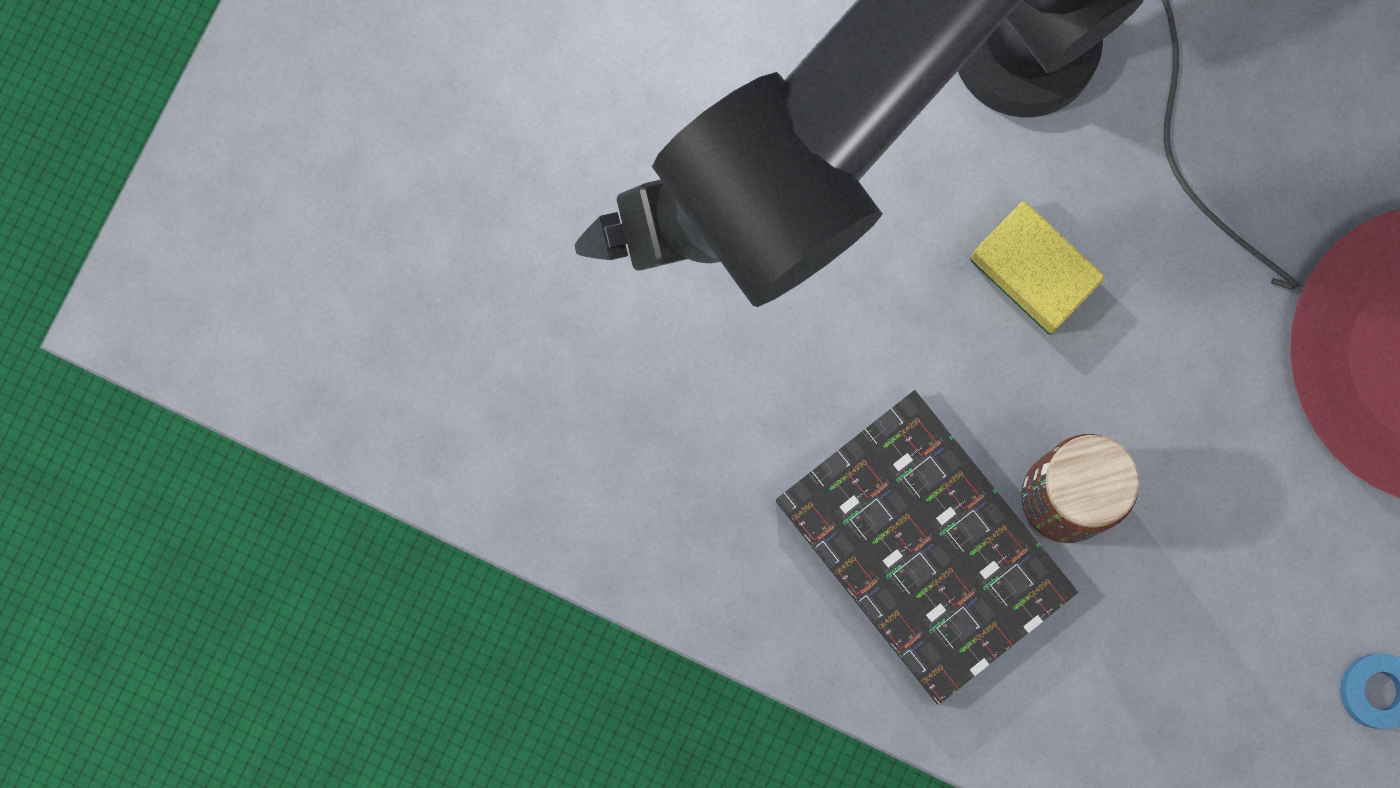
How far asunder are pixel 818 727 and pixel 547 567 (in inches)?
37.63

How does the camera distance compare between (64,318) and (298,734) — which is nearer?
(64,318)

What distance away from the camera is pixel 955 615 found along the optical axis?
2.023m

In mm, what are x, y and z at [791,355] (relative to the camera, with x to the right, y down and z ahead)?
(78, -33, 2081)

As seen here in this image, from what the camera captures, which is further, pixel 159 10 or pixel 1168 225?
pixel 159 10

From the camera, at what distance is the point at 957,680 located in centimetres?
201.6

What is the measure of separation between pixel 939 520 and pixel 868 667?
13.8 centimetres

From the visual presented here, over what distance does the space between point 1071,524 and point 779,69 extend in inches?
18.95

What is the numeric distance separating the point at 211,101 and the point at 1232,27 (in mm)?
890

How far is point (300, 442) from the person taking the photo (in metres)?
2.069

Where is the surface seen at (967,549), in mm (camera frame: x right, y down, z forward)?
(223, 130, 2031)

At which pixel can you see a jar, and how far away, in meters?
[1080,488], 1.926 meters

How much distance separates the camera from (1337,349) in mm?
2077

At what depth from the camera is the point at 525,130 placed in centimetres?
210.8

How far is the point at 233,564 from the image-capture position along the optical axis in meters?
2.960

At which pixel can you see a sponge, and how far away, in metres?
(1036, 267), 2.054 metres

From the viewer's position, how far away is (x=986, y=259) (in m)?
2.055

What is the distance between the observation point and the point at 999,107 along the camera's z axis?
2.094m
